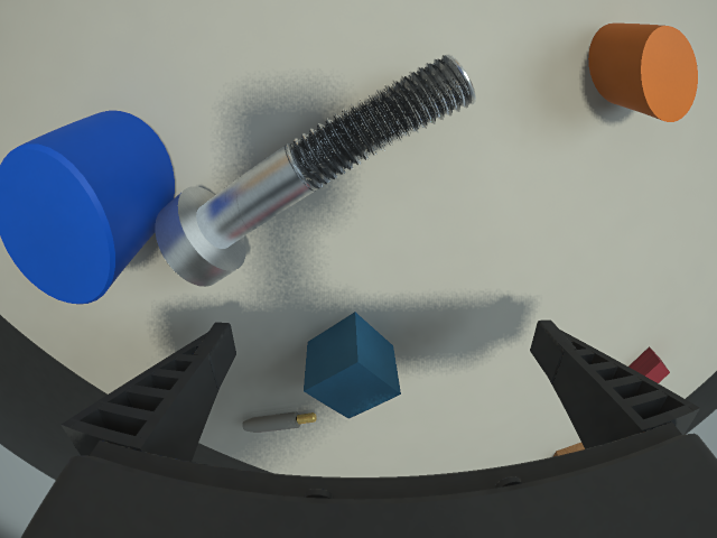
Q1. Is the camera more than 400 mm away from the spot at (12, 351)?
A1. Yes

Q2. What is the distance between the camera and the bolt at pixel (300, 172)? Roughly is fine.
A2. The bolt at pixel (300, 172) sits about 86 mm away.

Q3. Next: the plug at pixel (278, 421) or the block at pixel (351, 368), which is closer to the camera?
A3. The nearer one is the block.

